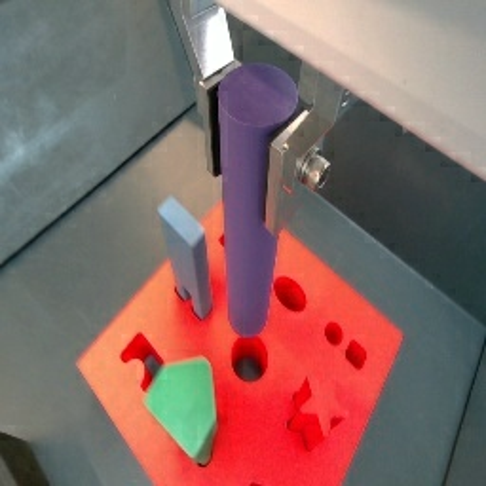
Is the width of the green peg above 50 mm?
no

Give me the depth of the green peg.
approx. 169 mm

